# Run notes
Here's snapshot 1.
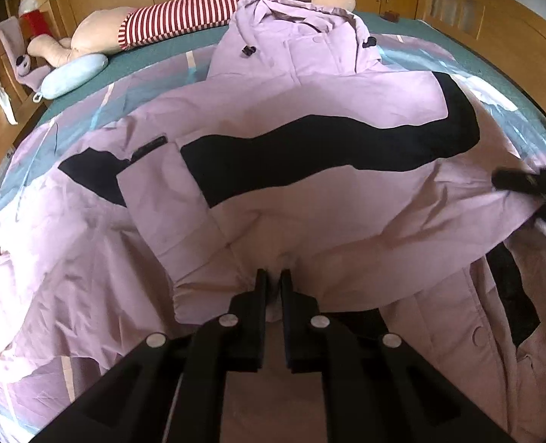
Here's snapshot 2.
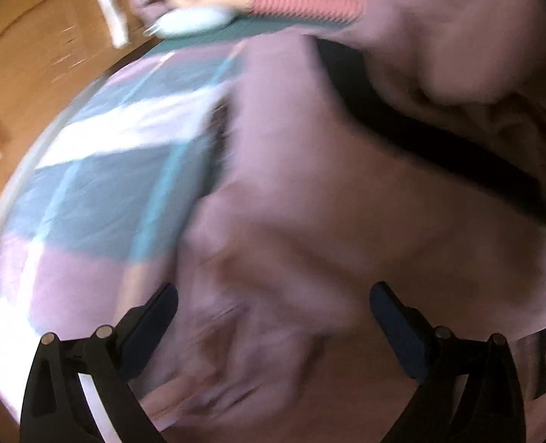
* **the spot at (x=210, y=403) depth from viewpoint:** 88 millimetres
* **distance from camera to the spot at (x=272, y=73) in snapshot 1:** 244 millimetres
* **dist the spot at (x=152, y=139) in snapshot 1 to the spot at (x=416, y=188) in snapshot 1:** 240 millimetres
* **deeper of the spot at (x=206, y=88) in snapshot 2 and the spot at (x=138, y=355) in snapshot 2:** The spot at (x=206, y=88) in snapshot 2
